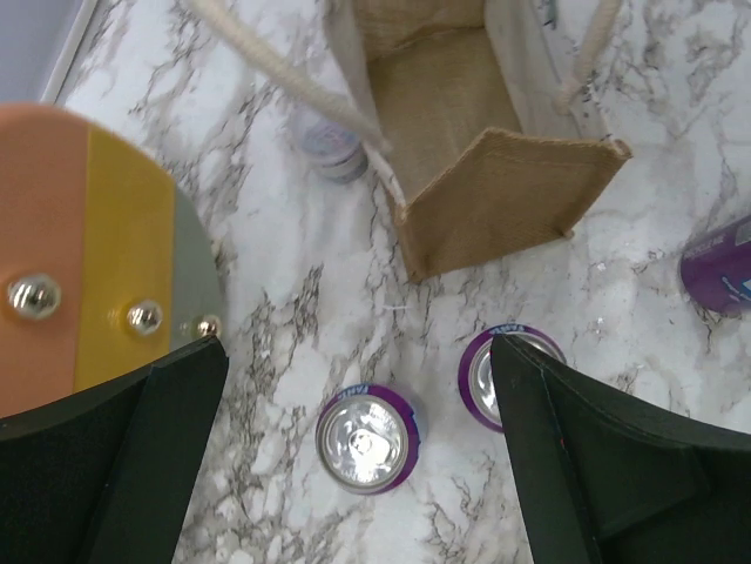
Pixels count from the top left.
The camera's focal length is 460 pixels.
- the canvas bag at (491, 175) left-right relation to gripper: right
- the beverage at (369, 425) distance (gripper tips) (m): 0.132
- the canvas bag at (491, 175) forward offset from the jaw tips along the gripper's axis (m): 0.140
